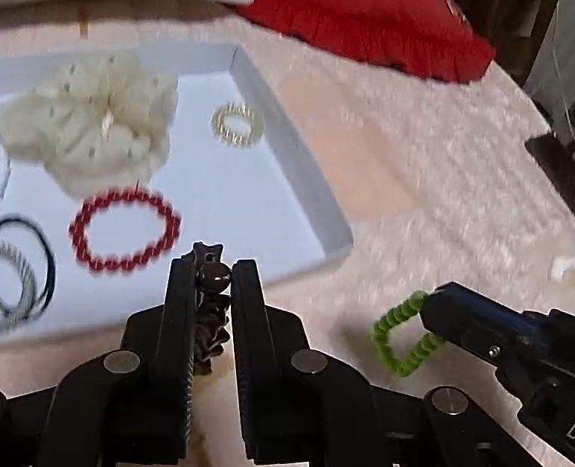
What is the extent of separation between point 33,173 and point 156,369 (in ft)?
0.802

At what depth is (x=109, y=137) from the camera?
0.901 ft

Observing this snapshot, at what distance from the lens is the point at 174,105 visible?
309 mm

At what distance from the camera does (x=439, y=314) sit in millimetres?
188

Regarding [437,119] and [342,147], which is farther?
[437,119]

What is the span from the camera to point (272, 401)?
77 millimetres

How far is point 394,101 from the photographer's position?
1.476 ft

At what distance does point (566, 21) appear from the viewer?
1.267 m

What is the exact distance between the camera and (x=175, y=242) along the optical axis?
0.921 ft

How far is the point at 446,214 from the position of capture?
0.385 m

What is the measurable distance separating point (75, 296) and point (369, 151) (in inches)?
10.40

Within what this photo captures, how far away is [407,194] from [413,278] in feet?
0.265

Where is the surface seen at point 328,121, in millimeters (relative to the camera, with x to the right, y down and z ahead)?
(36, -96, 388)

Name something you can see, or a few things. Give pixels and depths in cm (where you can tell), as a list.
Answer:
- red bead bracelet (124, 230)
- dark bead bracelet (212, 320)
- pink bed cover (439, 156): 42.7 cm
- green bead bracelet (402, 335)

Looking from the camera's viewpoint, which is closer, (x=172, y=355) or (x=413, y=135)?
(x=172, y=355)

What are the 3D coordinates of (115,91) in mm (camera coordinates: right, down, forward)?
(-117, -96, 287)

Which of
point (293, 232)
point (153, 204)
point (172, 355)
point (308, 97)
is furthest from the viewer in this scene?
point (308, 97)

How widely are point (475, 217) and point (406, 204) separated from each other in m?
0.079
